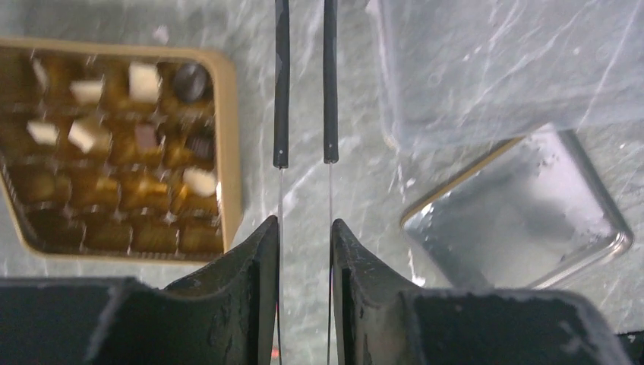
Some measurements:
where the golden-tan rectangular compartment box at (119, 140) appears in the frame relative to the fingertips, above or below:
above
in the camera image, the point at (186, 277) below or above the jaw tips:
below
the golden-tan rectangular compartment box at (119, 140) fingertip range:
7.8 in
